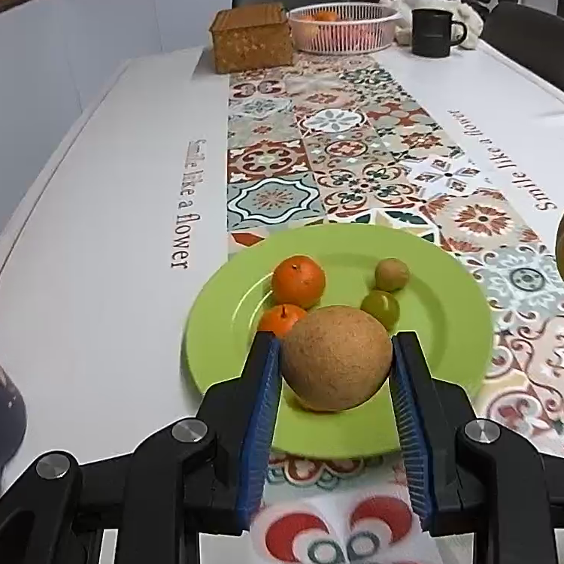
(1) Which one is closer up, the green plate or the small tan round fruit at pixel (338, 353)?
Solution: the small tan round fruit
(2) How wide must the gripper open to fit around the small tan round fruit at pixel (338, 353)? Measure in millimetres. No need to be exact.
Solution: 26mm
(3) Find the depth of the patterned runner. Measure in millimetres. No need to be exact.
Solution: 603mm
